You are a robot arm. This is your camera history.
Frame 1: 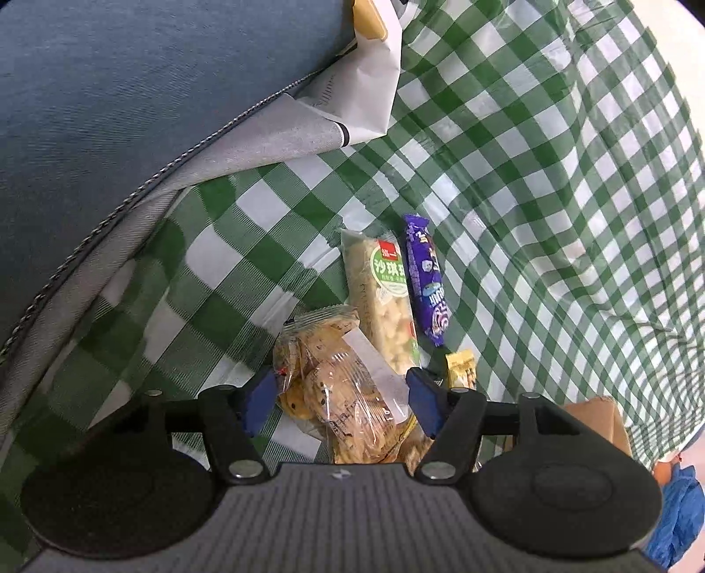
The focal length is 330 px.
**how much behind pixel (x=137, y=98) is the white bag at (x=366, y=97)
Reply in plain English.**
by 14.8 cm

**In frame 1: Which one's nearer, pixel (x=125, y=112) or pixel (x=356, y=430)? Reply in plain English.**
Pixel (x=125, y=112) is nearer the lens.

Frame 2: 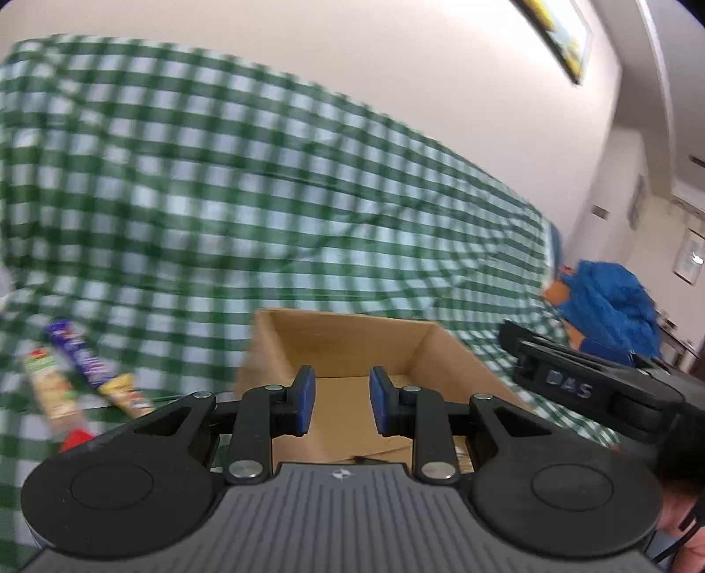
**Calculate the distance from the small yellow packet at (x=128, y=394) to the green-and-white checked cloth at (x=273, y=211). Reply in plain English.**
I get 40.0 cm.

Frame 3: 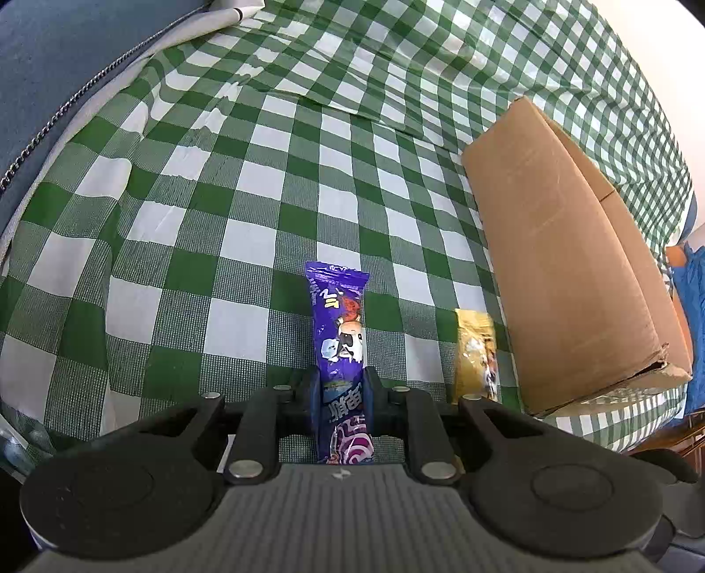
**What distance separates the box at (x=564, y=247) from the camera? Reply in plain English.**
Roughly 23.4 cm from the viewpoint.

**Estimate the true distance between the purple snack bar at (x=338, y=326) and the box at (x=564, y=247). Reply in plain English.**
They're about 21.5 cm apart.

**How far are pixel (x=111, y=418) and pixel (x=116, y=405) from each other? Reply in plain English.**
I'd say 1.0 cm.

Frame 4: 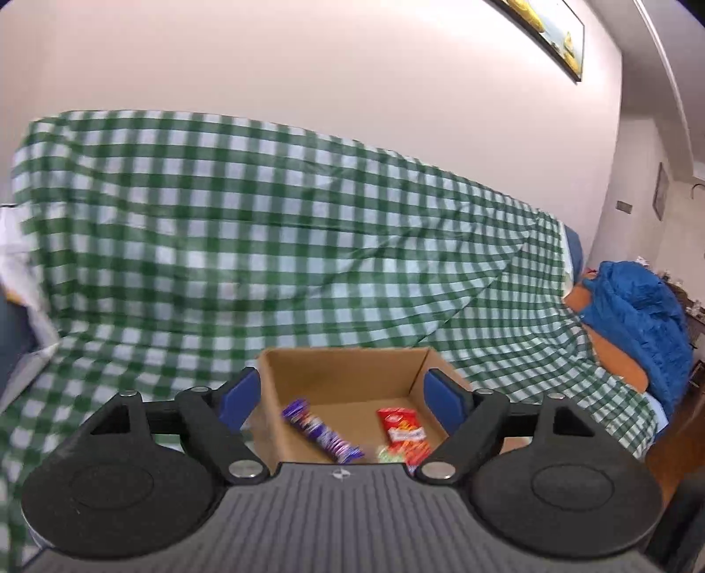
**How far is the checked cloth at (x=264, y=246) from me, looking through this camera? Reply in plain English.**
Estimated at 63.6 cm.

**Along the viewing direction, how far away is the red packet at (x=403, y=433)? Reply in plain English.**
Estimated at 45.0 cm.

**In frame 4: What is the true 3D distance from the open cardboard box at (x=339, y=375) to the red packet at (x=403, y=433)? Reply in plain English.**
Approximately 13.2 cm.

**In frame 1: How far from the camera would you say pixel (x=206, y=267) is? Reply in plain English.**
It's roughly 19.3 cm from the lens.

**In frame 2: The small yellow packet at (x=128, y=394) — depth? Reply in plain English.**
The small yellow packet at (x=128, y=394) sits about 27.8 cm away.

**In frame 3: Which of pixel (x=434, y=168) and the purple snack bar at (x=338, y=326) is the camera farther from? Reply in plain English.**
Looks like pixel (x=434, y=168).

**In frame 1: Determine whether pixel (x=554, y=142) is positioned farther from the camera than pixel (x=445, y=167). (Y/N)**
N

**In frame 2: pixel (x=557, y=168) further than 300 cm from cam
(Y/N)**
N

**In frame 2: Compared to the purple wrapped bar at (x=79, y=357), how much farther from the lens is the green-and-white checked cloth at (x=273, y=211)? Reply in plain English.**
The gap is 28.5 cm.

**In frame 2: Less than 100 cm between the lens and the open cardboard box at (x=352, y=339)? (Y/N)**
Y

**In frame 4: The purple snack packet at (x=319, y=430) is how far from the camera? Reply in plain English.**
It's about 40.3 cm away.

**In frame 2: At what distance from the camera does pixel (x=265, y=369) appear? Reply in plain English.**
That's 29.7 cm.

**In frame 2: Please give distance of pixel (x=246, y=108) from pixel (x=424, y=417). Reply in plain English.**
I get 57.6 cm.

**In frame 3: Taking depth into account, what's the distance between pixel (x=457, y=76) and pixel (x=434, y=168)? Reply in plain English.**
Straight line: 30.4 cm.

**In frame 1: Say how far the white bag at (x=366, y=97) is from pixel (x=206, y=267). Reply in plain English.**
Estimated: 18.4 cm.

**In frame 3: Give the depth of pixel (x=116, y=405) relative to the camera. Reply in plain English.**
Estimated at 11.8 cm.

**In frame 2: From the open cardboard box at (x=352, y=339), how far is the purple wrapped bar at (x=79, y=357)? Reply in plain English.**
Approximately 35.1 cm.

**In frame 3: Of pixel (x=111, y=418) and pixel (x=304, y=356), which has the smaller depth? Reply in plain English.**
That's pixel (x=111, y=418).

